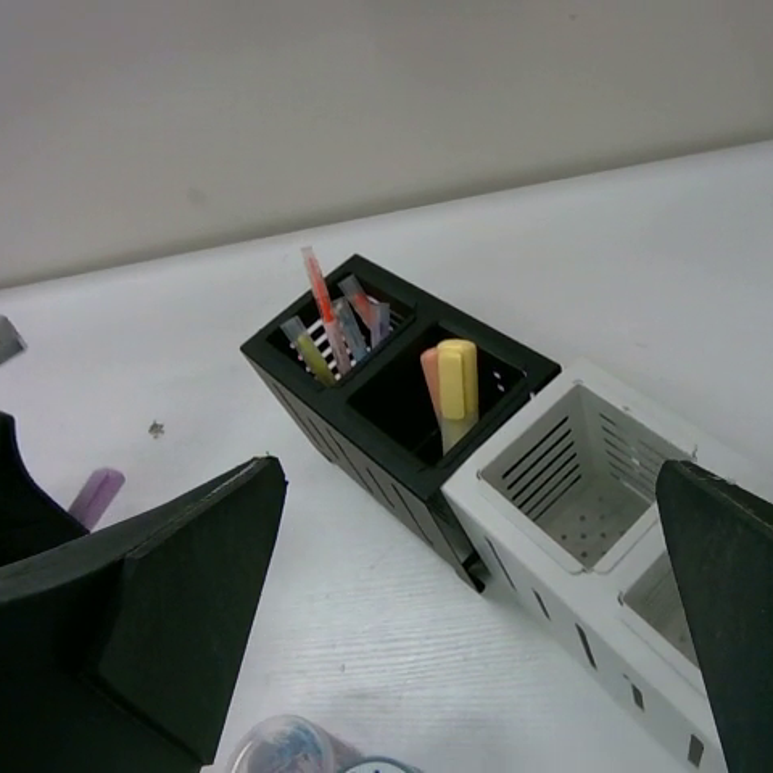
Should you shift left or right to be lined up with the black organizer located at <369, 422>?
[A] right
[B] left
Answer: [B] left
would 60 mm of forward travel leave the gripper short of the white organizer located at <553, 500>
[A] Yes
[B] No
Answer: [A] Yes
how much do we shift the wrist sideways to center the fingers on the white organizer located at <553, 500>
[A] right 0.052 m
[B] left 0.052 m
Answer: [A] right 0.052 m
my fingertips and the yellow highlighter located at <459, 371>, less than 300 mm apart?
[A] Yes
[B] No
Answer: [A] Yes
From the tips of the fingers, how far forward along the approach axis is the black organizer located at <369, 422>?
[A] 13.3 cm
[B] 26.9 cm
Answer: [A] 13.3 cm
